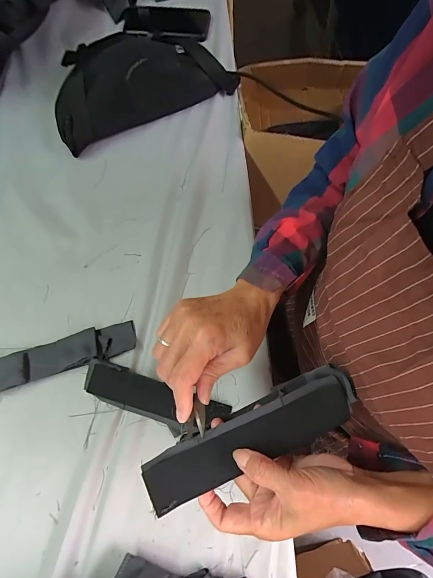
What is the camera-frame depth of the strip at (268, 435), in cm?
26.4
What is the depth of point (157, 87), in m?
0.454
